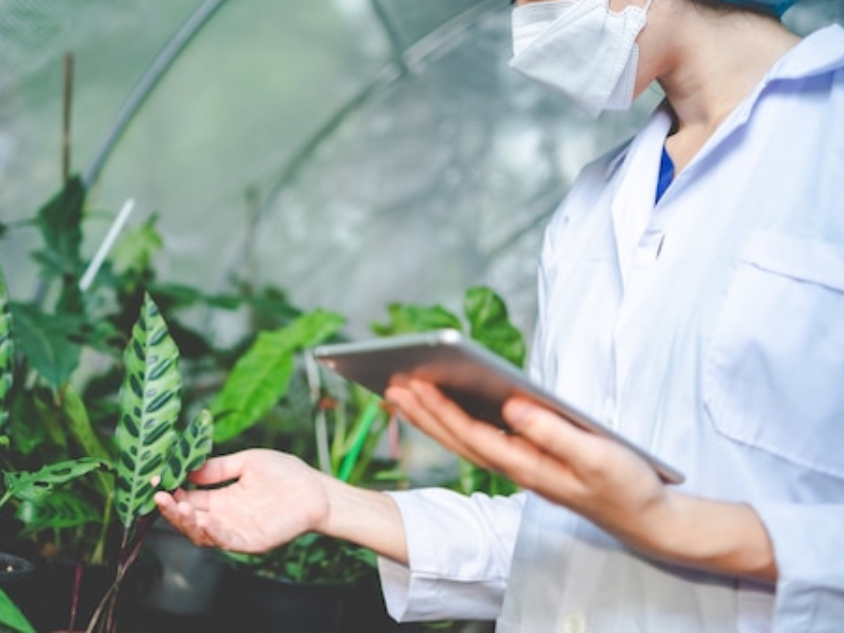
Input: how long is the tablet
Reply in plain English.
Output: Approximately 224 mm.
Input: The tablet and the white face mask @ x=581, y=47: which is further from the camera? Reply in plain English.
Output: The white face mask is farther.
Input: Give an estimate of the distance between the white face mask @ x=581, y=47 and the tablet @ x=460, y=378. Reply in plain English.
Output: The distance is about 408 mm.
